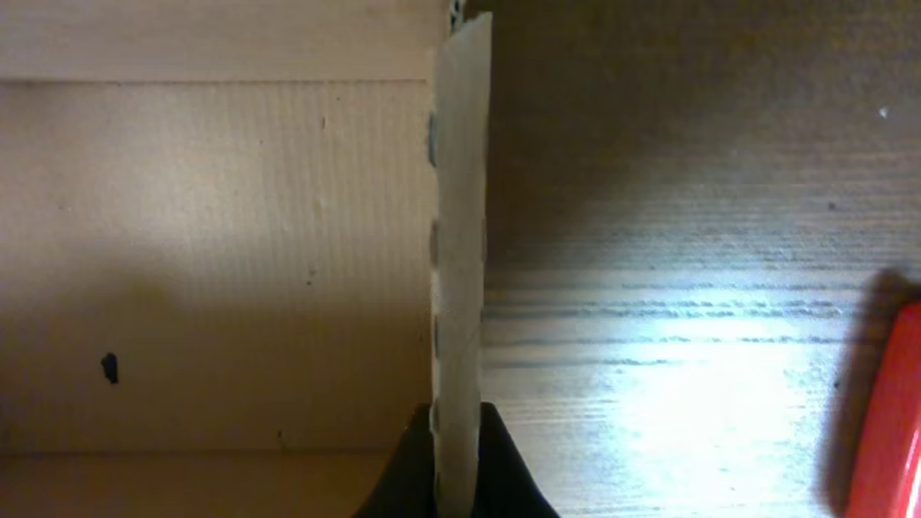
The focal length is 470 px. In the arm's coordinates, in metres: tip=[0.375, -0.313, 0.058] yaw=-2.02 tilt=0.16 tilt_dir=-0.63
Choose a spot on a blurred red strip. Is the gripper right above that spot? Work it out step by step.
Blurred red strip: at (895, 419)
Going straight down, the gripper lands at: (453, 302)
Offset right in the picture ≈ 0.154 m
Offset up in the picture ≈ -0.039 m
Picture right, in the arm's axes = (cos(yaw), sin(yaw)) = (cos(-2.02), sin(-2.02)) = (-0.434, -0.901)
Picture up, in the arm's axes = (-sin(yaw), cos(yaw)) = (0.901, -0.434)
Move = offset right × picture right + offset up × picture up = 0.154 × (-0.434, -0.901) + (-0.039) × (0.901, -0.434) = (-0.102, -0.122) m
Target = tip + move = (0.375, -0.313) + (-0.102, -0.122) = (0.273, -0.435) m
Distance to move = √((-0.102)² + (-0.122)²) = 0.159 m
Lined up (within 0.02 m)? 0.159 ≥ 0.02, so no
